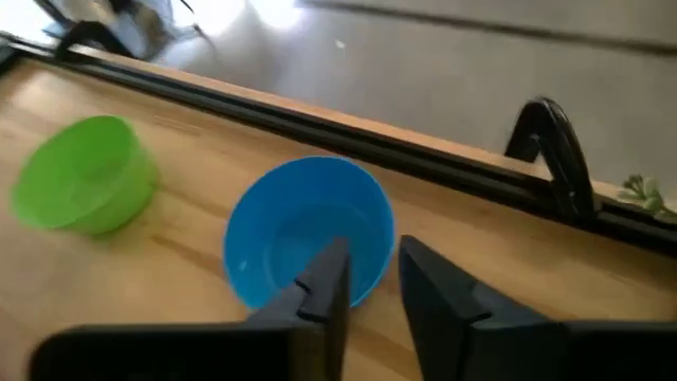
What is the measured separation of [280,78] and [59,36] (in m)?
0.970

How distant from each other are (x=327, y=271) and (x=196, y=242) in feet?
0.818

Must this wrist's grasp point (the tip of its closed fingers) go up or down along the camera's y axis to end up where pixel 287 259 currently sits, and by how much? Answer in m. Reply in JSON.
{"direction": "down", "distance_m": 0.035}

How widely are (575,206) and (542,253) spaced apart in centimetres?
3.8

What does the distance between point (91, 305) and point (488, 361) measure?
0.336 m

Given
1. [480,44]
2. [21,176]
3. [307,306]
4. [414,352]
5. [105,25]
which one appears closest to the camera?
[307,306]

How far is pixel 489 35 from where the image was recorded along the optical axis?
4.264 feet

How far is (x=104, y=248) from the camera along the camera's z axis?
309 mm

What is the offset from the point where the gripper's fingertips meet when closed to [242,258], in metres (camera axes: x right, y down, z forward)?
(-0.083, 0.030, 0.136)

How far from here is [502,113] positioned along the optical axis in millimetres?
1098

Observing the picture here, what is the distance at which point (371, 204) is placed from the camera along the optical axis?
0.823 feet

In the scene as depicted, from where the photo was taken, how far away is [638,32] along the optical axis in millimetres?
1172

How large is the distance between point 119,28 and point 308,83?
0.867 metres

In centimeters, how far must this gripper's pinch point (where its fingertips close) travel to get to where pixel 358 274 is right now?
14.8

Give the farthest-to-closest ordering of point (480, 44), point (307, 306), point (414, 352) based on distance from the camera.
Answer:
1. point (480, 44)
2. point (414, 352)
3. point (307, 306)

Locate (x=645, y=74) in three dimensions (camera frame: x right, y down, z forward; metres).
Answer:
(0.963, -0.373, 1.082)

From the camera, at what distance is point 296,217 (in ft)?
0.929

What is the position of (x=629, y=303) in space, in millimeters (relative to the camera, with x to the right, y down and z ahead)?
(178, 70, 212)

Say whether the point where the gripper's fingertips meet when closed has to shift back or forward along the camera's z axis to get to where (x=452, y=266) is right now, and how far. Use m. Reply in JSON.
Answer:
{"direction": "back", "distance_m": 0.027}

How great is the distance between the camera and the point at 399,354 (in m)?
0.222

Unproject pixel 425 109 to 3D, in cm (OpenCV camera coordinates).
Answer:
(27.7, -27.8, 116.5)

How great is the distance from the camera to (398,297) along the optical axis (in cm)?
23.9

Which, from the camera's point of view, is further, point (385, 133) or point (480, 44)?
point (480, 44)

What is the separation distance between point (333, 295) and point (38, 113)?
54.2cm

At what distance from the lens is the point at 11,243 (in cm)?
33.3

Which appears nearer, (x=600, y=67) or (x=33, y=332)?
(x=33, y=332)

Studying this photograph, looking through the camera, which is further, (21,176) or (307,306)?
(21,176)
